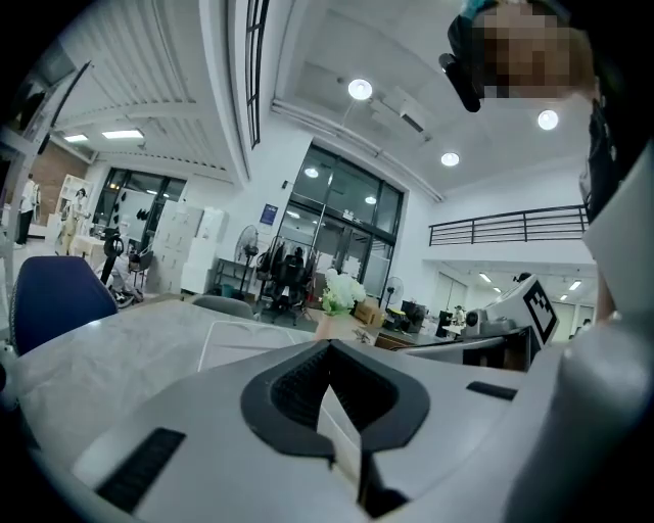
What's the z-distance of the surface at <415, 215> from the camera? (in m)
Depth: 4.72 metres.
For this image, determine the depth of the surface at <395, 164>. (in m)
Approximately 4.05 metres.
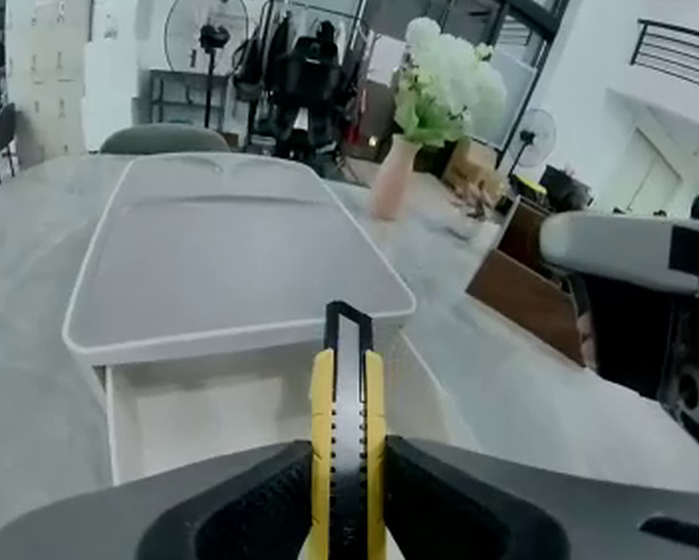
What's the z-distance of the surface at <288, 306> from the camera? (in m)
Depth: 0.17 metres.
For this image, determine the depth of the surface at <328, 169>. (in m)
Approximately 2.91 metres.
